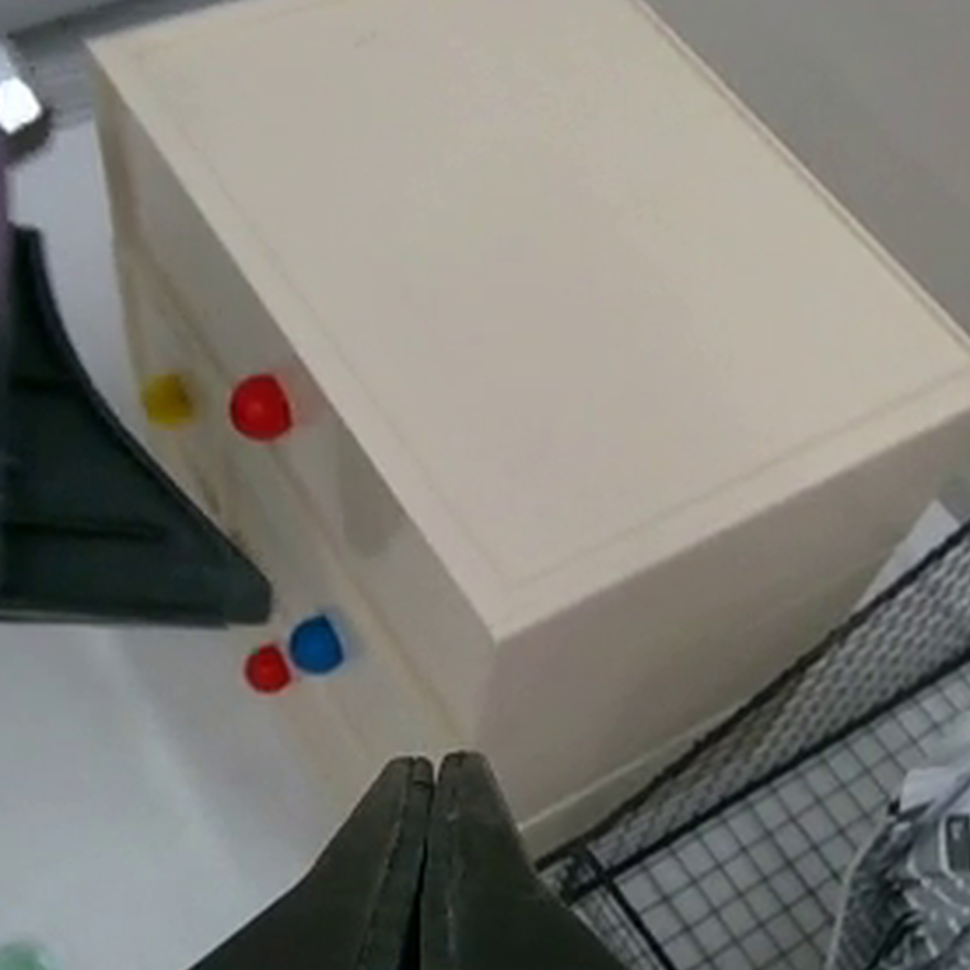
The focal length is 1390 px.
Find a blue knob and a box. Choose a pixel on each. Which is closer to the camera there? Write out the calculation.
Blue knob: at (316, 649), depth ≈ 44.2 cm
Box: at (572, 404), depth ≈ 35.4 cm
Depths: 35.4 < 44.2
Closer to the camera: box
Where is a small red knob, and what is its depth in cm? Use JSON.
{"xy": [260, 407], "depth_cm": 38.5}
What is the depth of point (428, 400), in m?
0.348
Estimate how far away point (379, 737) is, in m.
0.445
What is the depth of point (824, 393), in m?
0.366
